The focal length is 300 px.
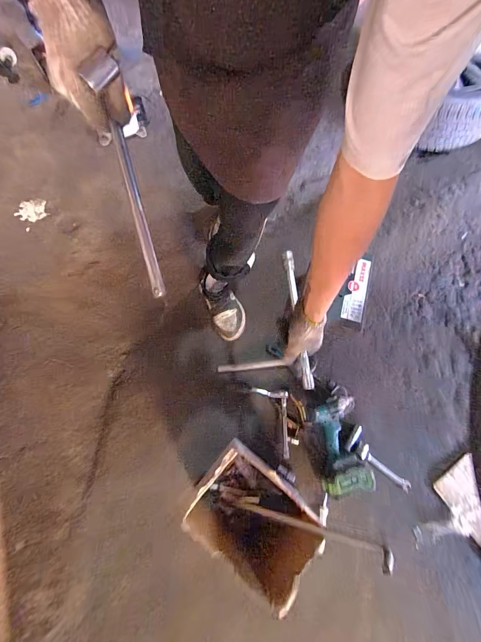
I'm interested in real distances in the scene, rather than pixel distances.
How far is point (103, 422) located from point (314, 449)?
70.3cm

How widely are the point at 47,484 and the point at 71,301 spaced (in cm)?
64.1

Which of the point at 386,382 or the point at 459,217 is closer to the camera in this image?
the point at 386,382

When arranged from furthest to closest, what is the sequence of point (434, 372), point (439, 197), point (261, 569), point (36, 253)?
point (439, 197) > point (36, 253) > point (434, 372) > point (261, 569)

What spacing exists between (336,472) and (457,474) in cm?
41.2

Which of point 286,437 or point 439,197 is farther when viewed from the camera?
point 439,197

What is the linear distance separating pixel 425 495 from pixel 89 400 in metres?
1.122

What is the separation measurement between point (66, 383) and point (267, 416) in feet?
2.426

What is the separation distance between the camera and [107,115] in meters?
0.359

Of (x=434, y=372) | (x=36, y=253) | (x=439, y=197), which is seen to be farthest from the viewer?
(x=439, y=197)

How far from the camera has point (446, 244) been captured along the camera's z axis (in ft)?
4.080

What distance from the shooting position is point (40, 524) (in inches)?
35.52

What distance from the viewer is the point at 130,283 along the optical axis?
4.105ft

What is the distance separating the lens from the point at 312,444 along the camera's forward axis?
90.4 cm

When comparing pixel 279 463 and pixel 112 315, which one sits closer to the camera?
pixel 279 463

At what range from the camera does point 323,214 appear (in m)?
0.385

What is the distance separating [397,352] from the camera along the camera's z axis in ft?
3.538

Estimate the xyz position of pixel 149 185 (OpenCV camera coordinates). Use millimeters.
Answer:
(-425, -634, 1382)

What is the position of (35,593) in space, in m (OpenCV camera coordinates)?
(-0.579, 0.766, 0.834)

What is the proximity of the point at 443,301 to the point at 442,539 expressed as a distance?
789mm

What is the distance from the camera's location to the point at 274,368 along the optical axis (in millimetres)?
985

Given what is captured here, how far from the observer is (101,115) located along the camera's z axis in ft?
1.173

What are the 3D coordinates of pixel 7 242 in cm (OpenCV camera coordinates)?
(-94.3, -31.5, 119.7)
